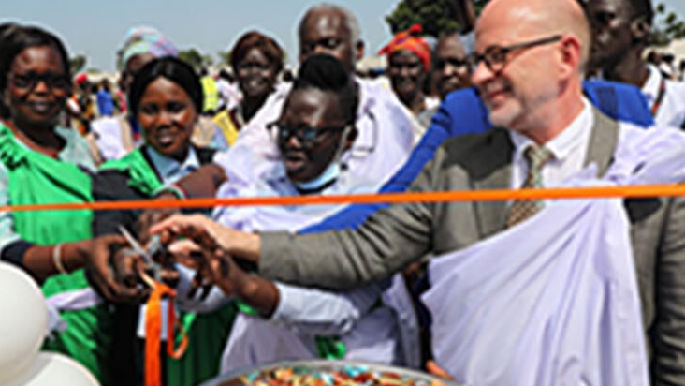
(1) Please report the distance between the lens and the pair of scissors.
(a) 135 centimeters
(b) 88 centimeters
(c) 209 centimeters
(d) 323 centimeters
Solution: (a) 135 centimeters
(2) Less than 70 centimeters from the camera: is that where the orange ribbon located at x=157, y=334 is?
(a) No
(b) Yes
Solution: (a) No
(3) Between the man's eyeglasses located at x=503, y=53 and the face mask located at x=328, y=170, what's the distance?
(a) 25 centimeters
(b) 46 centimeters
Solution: (b) 46 centimeters
